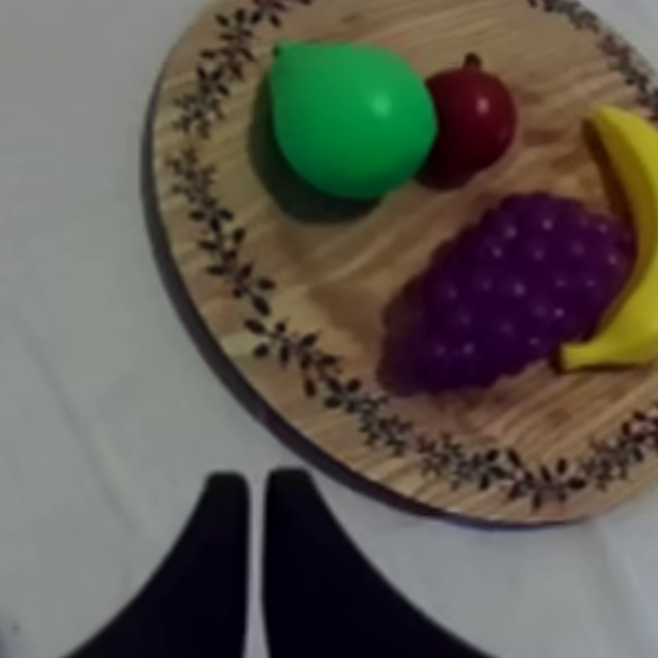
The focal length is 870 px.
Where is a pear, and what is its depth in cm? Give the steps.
Location: (350, 96)
Edge pixels: (272, 121), (434, 121)
Span in pixels = 434 - 272 = 162 px
True span ~ 7.0 cm
Depth = focal length * true span / span in pixels = 870 * 7.0 / 162 = 37.6 cm
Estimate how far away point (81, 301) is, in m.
0.354
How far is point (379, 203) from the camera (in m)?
0.400
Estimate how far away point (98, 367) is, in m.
0.345
